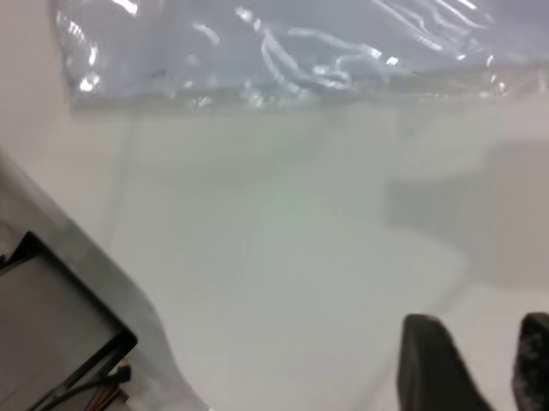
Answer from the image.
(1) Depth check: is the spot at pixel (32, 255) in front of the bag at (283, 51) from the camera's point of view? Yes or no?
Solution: no
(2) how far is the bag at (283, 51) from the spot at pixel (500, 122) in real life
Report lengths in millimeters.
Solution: about 86 mm
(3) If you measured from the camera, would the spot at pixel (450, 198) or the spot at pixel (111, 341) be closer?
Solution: the spot at pixel (450, 198)
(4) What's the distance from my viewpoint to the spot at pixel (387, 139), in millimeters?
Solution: about 207 mm
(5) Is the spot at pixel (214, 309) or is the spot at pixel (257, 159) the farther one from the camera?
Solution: the spot at pixel (214, 309)
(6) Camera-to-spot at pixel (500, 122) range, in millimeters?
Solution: about 190 mm
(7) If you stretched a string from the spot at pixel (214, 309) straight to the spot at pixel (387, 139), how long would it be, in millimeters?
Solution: about 124 mm
